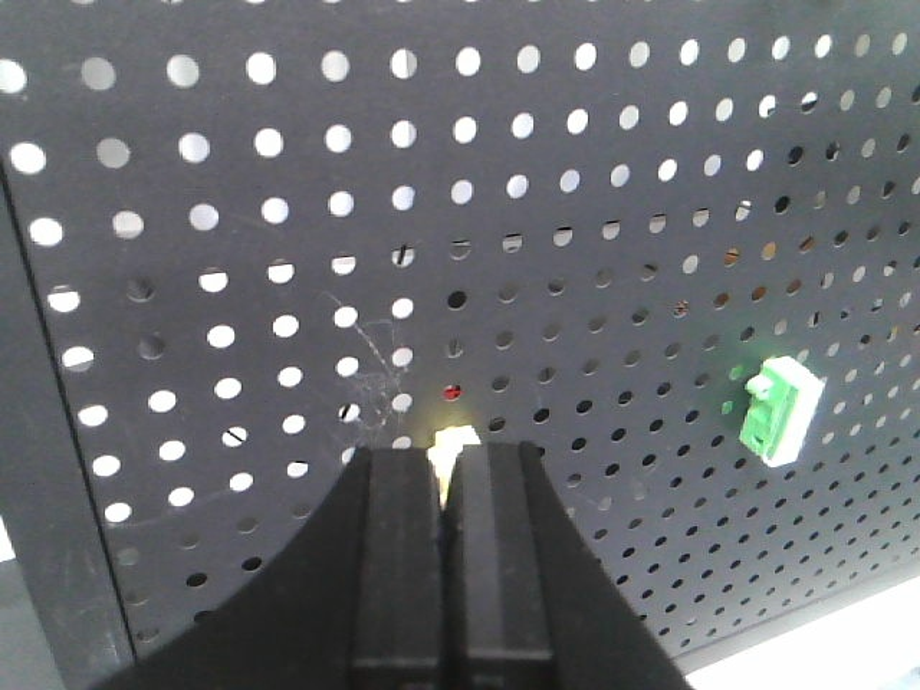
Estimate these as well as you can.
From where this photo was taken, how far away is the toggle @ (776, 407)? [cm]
24.7 centimetres
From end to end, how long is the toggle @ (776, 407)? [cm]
3.8 centimetres
